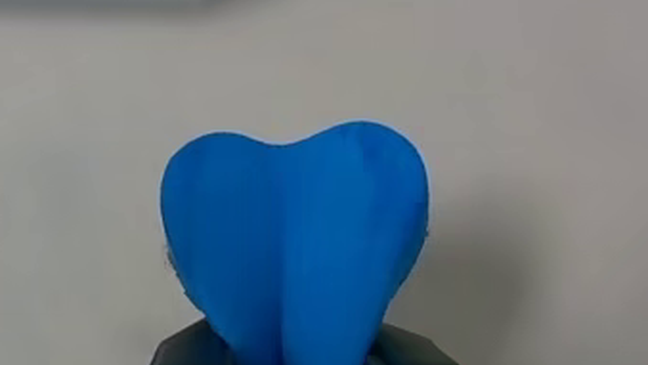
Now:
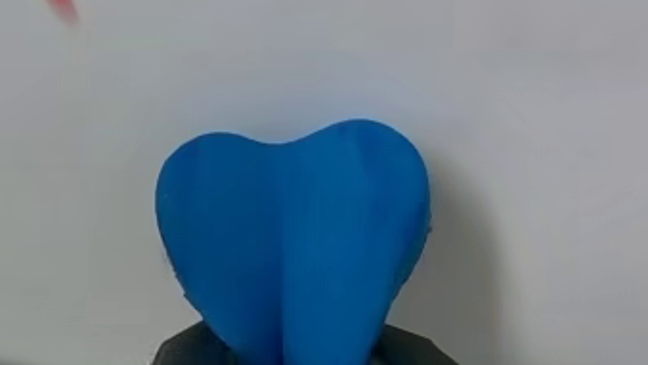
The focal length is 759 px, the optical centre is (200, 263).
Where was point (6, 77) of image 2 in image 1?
out of view
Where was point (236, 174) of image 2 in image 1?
moved
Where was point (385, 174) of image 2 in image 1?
moved
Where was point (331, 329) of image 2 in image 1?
moved
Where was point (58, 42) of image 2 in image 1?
out of view
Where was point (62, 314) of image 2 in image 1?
out of view
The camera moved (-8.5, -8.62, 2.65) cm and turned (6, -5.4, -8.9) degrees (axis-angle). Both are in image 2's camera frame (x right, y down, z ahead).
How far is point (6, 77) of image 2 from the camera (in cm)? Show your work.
Same point in image 1: out of view, so can't triangulate
Depth by eye ≈ 10.8 cm
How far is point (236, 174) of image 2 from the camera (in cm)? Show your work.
Same point in image 1: it moved, so can't triangulate
Depth by eye ≈ 9.2 cm
